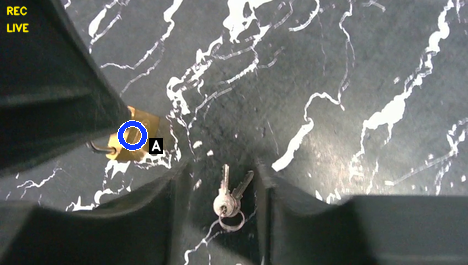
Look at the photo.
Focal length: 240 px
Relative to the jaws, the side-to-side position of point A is 61 mm left.
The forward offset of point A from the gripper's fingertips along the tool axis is 22 mm.
